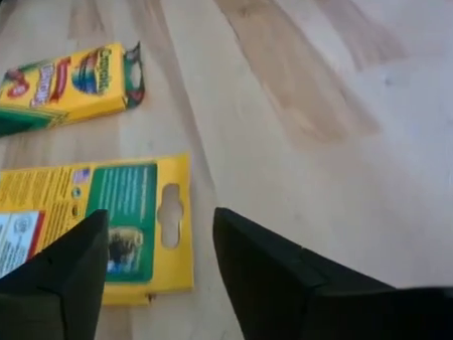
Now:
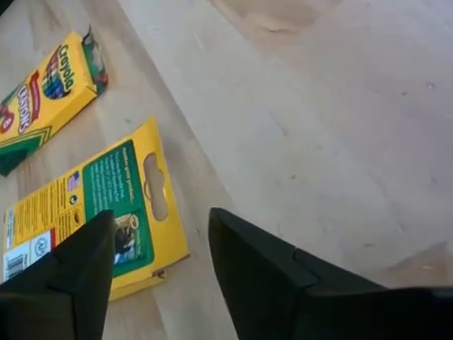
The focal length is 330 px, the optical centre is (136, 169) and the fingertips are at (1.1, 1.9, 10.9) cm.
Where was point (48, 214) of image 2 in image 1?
[42, 196]
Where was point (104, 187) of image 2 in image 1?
[114, 194]
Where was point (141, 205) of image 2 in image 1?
[150, 226]
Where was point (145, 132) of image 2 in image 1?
[173, 163]
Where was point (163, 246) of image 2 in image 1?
[164, 273]
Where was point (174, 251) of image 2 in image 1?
[175, 281]
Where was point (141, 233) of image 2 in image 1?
[143, 252]
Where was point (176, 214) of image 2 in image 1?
[188, 249]
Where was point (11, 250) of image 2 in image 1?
out of view
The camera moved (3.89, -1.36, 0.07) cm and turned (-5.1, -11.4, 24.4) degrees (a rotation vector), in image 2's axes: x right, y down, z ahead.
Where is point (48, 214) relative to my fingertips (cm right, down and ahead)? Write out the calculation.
Same point in image 1: (42, 196)
Lens distortion: small
Without the rotation = (42, 196) rotated by (5.1, 11.4, -24.4) degrees = (121, 188)
Shift in x = 121 - 48 = 73 px
Pixels from centre = 121 - 136 = -15 px
Depth = (focal length · move right - pixels from centre · move ahead) / shift = (330 · 3.89 - (-15) · 0.07) / 73 = (1283.7 - (-1.05)) / 73 = 1284.75 / 73 = 17.6 cm
Right of the camera = (x - centre x) · depth / focal length = (48 - 136) · 17.6 / 330 = -4.7 cm
Down from the camera = (y - centre y) · depth / focal length = (214 - 169) · 17.6 / 330 = 2.4 cm
From the fingertips = (right, down, depth) - fingertips = (-4.7, 2.4, 17.6) - (1.1, 1.9, 10.9) = (-5.8, 0.5, 6.7) cm
Between the fingers? no
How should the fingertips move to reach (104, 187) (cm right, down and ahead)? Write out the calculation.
Same point in image 1: (114, 194)
Lens distortion: small
Without the rotation = (114, 194) rotated by (5.1, 11.4, -24.4) degrees = (184, 158)
Shift in x = 184 - 104 = 80 px
Pixels from centre = 184 - 136 = 48 px
Depth = (focal length · move right - pixels from centre · move ahead) / shift = (330 · 3.89 - 48 · 0.07) / 80 = (1283.7 - 3.36) / 80 = 1280.34 / 80 = 16.0 cm
Right of the camera = (x - centre x) · depth / focal length = (104 - 136) · 16.0 / 330 = -1.6 cm
Down from the camera = (y - centre y) · depth / focal length = (187 - 169) · 16.0 / 330 = 0.9 cm
From the fingertips = (right, down, depth) - fingertips = (-1.6, 0.9, 16.0) - (1.1, 1.9, 10.9) = (-2.7, -1.0, 5.1) cm
Between the fingers? no
